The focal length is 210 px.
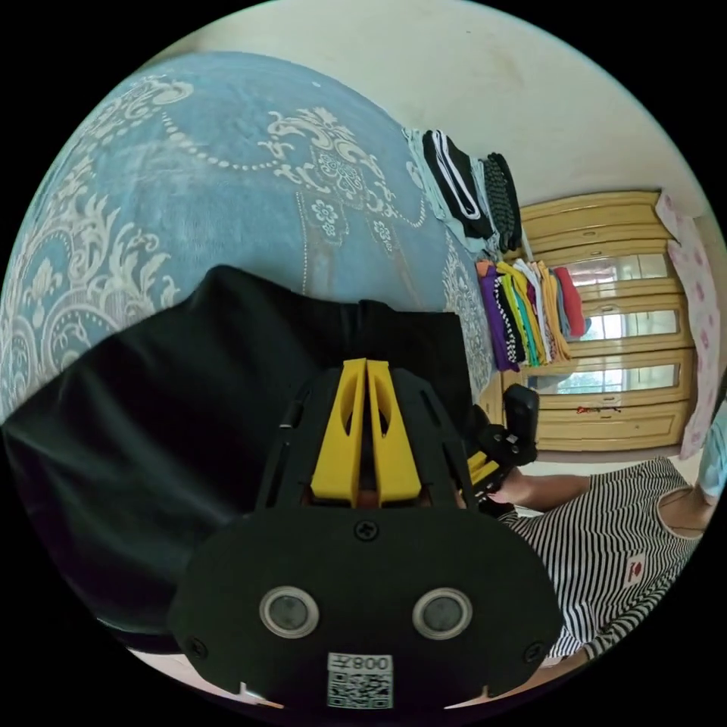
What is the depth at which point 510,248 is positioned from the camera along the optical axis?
0.97 metres

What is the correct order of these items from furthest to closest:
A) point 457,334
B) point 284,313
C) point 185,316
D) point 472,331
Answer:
point 472,331 → point 457,334 → point 284,313 → point 185,316

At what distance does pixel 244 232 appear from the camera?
0.711ft

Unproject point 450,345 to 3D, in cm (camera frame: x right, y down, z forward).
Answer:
(20.6, -6.4, 50.6)

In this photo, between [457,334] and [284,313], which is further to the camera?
[457,334]

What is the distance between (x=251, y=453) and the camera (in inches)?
7.86

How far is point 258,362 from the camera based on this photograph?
207 mm

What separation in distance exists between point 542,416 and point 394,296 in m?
2.26

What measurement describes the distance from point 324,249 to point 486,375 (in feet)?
2.76

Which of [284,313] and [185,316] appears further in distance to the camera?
[284,313]

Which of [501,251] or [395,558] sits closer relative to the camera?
[395,558]

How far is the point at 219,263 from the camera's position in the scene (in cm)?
19.9

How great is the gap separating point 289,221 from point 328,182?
0.507 ft

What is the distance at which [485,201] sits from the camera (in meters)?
0.82

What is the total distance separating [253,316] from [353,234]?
26.7 centimetres

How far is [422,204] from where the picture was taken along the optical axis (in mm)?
575

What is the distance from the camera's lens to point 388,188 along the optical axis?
1.473 feet

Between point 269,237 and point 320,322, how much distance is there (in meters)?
0.15

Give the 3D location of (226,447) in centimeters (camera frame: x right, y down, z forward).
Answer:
(-14.3, 7.7, 18.1)

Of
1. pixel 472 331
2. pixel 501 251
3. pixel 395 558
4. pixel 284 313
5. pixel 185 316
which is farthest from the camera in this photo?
pixel 501 251

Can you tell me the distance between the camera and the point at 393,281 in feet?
1.38

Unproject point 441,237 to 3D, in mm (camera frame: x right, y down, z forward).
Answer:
(258, -469, 636)
